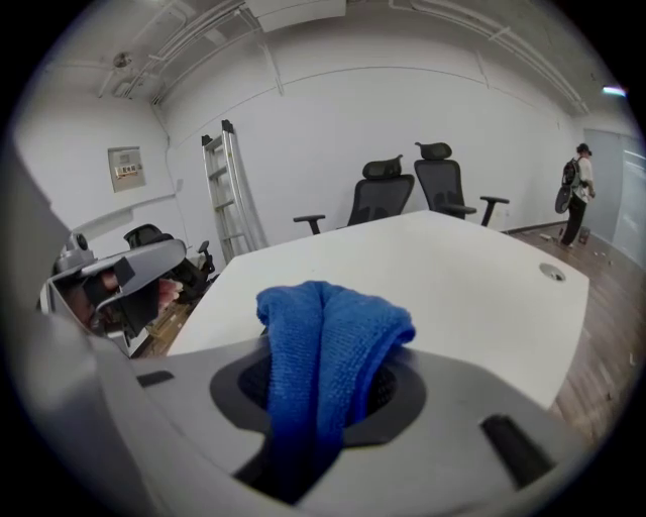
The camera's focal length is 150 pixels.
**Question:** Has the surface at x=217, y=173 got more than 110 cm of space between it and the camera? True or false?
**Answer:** true

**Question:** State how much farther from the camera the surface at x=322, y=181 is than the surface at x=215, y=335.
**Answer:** approx. 135.2 cm

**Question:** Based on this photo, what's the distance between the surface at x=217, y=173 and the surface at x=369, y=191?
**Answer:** approx. 163.2 cm

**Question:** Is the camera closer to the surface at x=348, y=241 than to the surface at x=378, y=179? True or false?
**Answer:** true

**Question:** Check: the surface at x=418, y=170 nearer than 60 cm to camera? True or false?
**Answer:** false

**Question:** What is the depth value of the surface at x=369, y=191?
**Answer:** approx. 112.0 cm

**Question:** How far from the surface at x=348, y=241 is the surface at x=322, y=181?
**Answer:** approx. 136.4 cm

